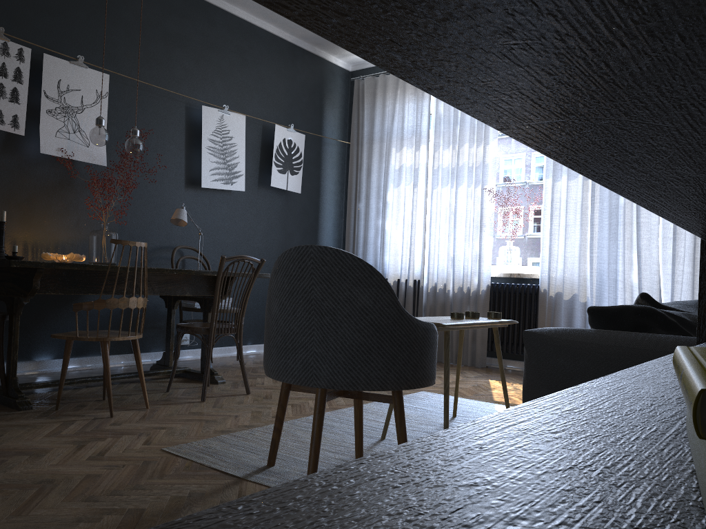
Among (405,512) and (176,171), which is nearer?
(405,512)

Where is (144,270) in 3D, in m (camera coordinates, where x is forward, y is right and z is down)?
(3.12, -1.06, -0.02)

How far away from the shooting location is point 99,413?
2.97 m

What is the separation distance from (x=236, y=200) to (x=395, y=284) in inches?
67.0

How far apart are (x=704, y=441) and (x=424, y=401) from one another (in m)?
3.47

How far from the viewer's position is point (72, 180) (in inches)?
165

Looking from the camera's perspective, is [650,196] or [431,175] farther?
[431,175]

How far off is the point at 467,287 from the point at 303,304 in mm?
3634

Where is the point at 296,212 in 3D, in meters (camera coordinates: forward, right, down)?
(5.96, -0.55, -0.60)

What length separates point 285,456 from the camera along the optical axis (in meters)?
2.39

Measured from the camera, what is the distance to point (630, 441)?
0.37 metres

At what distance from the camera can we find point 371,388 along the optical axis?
1944 mm

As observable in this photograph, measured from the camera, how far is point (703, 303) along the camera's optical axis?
133 centimetres

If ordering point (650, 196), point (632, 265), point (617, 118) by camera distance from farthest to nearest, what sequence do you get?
point (632, 265)
point (650, 196)
point (617, 118)

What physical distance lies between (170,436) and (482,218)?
3.51m

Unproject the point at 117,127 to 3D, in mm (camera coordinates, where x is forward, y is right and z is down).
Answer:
(4436, -1708, -1064)

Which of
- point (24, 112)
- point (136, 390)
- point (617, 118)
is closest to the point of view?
point (617, 118)

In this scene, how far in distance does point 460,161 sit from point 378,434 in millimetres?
3306

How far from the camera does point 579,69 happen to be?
0.30m

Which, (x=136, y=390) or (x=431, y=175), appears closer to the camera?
(x=136, y=390)

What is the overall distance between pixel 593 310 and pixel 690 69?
160 centimetres

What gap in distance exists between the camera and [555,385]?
5.40ft

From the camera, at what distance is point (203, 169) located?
16.2 feet
